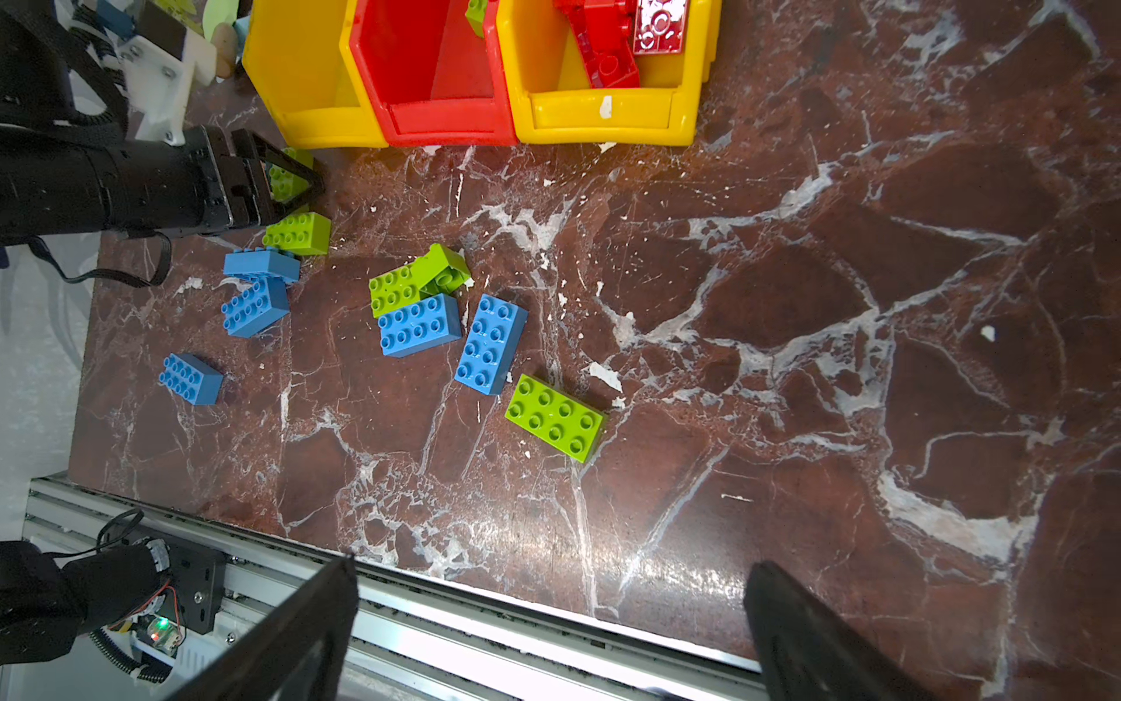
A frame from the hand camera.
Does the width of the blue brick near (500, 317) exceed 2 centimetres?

Yes

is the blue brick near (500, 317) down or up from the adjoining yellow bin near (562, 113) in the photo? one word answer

down

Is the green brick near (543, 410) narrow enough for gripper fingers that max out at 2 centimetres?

No

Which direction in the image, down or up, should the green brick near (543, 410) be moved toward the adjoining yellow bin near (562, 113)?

up

